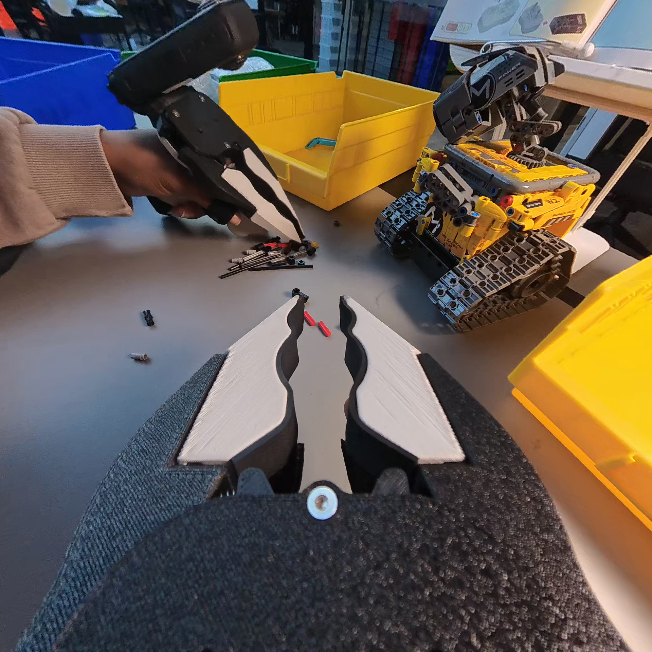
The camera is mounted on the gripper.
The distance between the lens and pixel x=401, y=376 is 8.6 cm.
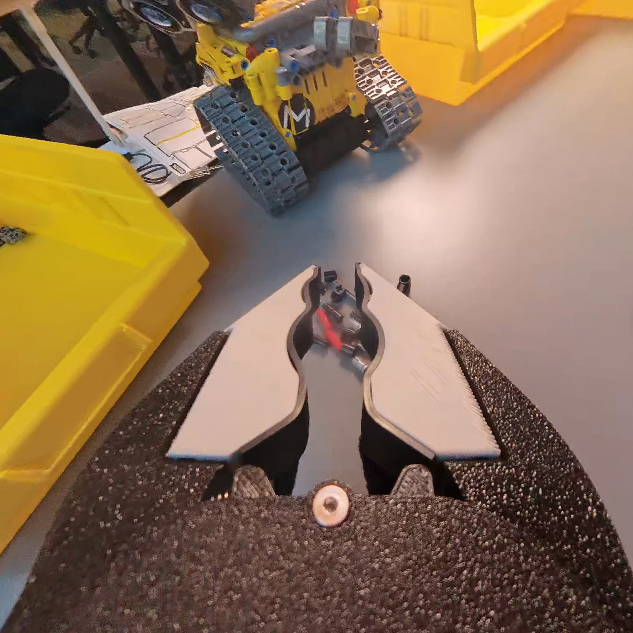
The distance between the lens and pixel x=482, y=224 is 21.7 cm.
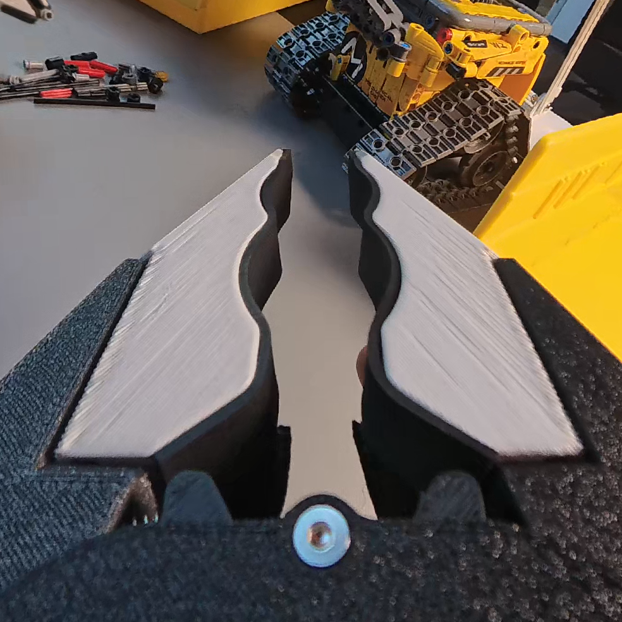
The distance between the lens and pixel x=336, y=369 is 22.5 cm.
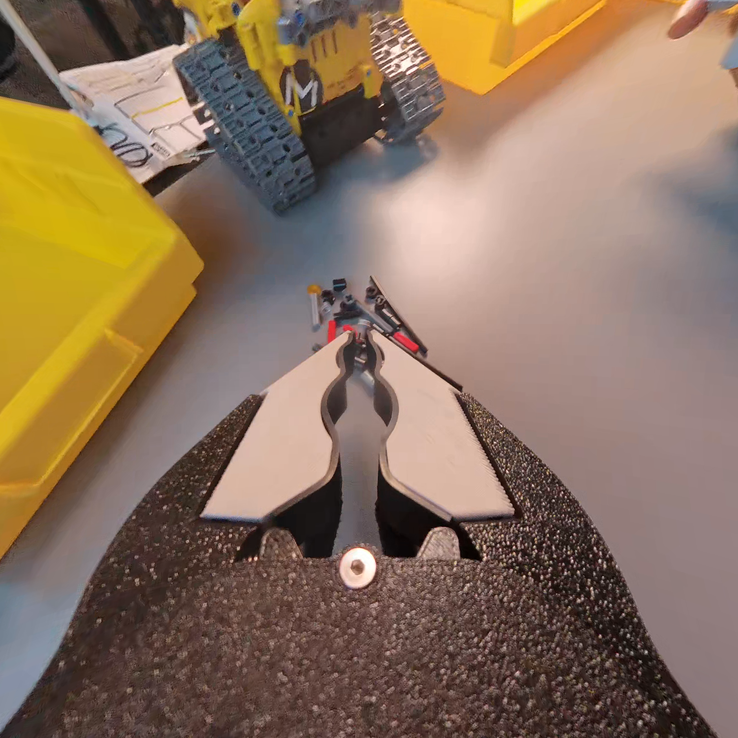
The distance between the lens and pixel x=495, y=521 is 6.4 cm.
